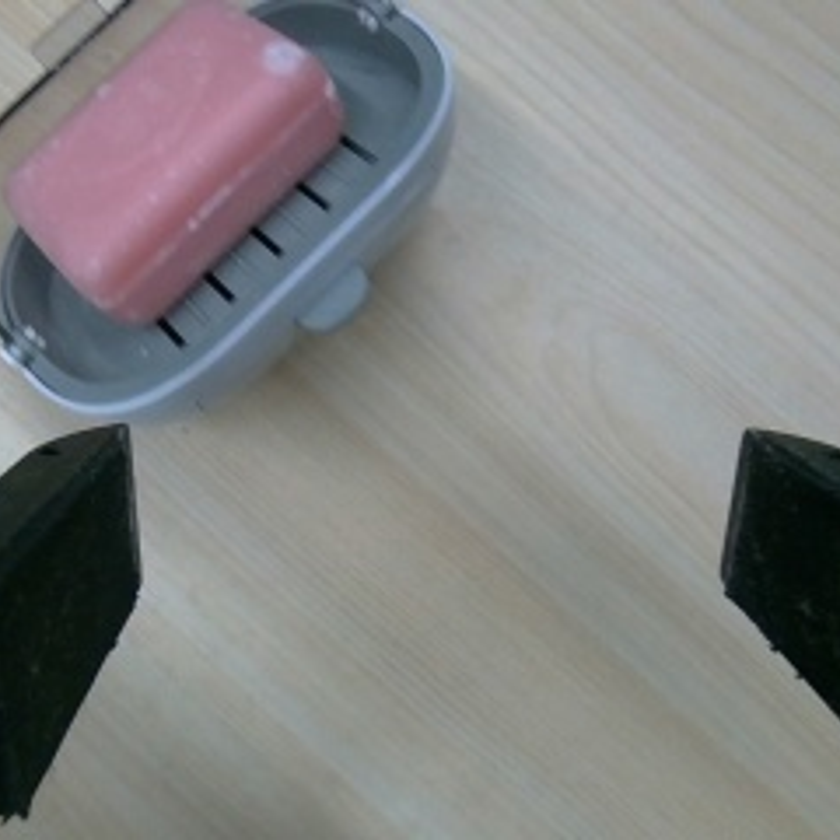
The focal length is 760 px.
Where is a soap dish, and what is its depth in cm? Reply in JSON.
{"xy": [117, 372], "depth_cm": 19.5}
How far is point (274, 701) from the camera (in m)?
0.226
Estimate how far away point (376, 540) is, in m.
0.230
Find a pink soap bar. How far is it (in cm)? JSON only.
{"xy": [194, 138], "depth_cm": 17.7}
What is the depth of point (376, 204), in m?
0.185
